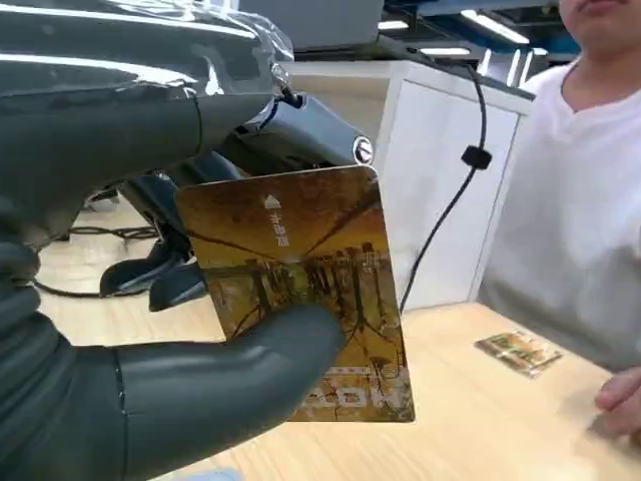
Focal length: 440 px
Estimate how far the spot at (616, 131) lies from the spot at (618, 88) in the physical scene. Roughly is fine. 6 cm or so.
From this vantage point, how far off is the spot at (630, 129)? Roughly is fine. The depth is 54 cm.
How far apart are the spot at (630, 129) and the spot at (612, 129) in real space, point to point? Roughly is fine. Approximately 2 cm.
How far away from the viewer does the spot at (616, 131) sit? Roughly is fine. Approximately 55 cm.
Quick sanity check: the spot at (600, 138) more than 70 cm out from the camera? No.
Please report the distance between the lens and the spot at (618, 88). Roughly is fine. Its depth is about 56 cm.
